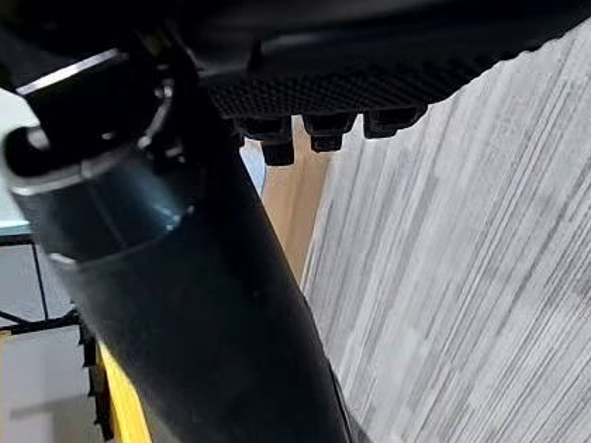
distance camera to point 331,438: 8.5cm.
sensor-to-point 586,217 distance: 61.9cm.
point 246,409-to-point 477,404 depth gap: 70.3cm.
point 346,71 depth value: 7.1cm.
point 173,388 camera depth: 7.0cm.
